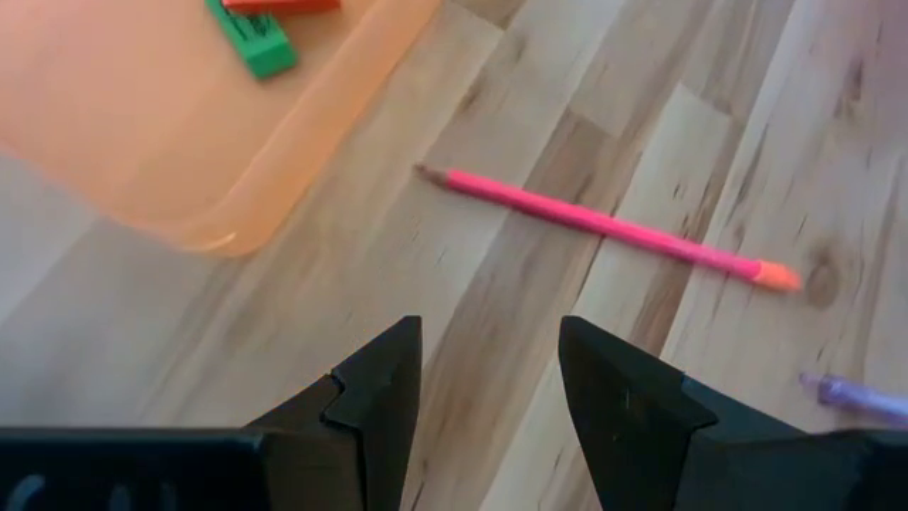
<question>If you cut the picture in two and binned the half with the green eraser, which half, right or left, did you bin?</question>
<answer>Left.</answer>
<question>Swiping the green eraser away from the gripper: left or right, from the camera's view?</question>
<answer>Left.</answer>
